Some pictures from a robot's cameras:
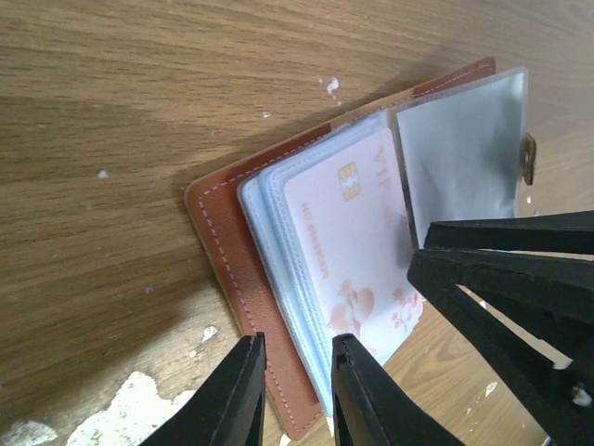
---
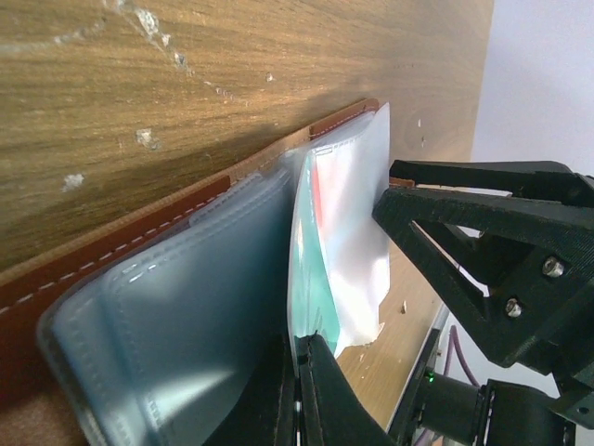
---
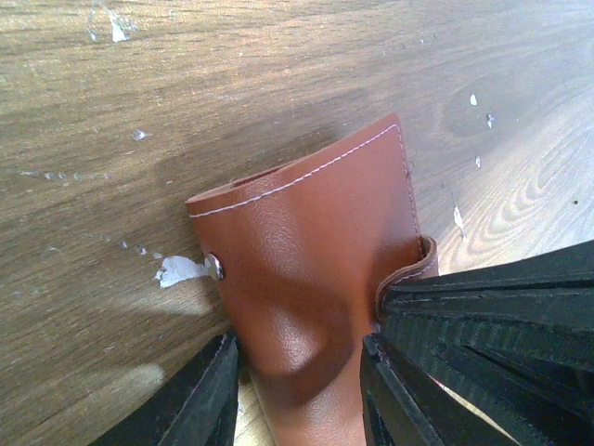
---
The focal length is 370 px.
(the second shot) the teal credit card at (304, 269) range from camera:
9.1 cm
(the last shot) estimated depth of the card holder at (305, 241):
8.7 cm
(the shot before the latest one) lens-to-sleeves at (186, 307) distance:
6.5 cm
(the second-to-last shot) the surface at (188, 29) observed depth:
7.0 cm
